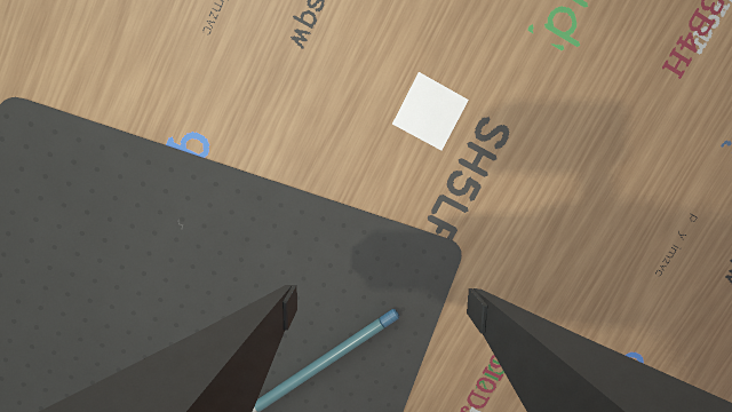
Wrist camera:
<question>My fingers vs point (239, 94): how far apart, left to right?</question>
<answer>Left: 8.2 cm</answer>
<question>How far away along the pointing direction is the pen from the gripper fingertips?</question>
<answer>4.6 cm</answer>
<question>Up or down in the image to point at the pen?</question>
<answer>Down</answer>
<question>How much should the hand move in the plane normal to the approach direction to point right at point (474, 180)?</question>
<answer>Right: 6.2 cm and up: 4.8 cm</answer>
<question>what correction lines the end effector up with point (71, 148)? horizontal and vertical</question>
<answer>Left: 18.0 cm and up: 6.8 cm</answer>
